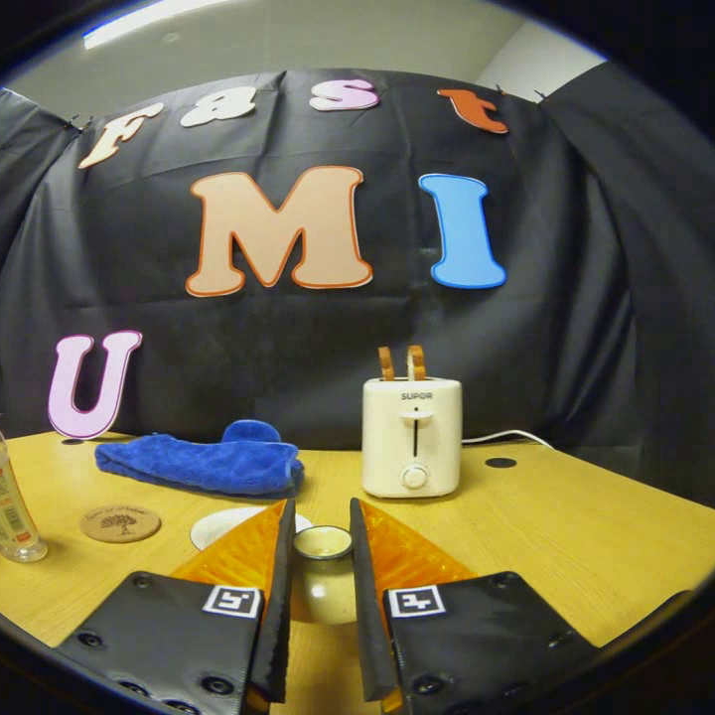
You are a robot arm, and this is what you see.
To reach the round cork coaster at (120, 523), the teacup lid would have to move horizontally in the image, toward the left.
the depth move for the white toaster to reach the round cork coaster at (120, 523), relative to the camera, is closer
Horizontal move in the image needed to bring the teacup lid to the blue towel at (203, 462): left.
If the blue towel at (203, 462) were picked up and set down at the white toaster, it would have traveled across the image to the right.
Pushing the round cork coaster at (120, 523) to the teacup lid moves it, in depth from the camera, closer
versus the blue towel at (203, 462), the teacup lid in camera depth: closer
